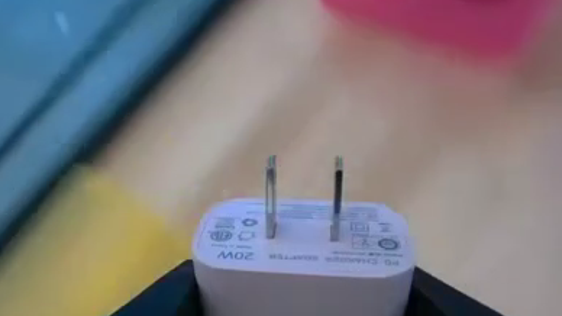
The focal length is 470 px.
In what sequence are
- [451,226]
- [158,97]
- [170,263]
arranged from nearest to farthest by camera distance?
[451,226] < [170,263] < [158,97]

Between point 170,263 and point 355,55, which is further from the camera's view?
point 355,55

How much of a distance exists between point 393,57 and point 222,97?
14.5cm

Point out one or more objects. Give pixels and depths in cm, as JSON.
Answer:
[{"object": "white plug adapter", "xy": [304, 315], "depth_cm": 8.4}]

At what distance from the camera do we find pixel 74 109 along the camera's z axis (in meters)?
1.663

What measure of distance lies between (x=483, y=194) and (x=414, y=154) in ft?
0.174

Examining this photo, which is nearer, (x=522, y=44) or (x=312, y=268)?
(x=312, y=268)

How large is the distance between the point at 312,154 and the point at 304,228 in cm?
27.3

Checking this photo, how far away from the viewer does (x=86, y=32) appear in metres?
1.857

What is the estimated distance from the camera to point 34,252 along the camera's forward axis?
0.376m

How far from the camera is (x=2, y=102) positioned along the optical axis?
70.38 inches

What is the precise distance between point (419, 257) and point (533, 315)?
71mm

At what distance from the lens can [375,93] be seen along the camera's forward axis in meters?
0.375

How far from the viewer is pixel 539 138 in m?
0.326

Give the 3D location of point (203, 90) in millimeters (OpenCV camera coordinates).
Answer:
(-70, -59, 421)

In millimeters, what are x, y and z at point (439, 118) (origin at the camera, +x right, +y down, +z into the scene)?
(114, -28, 352)

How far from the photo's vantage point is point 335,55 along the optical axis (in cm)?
40.3

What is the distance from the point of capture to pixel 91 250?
36.7 cm
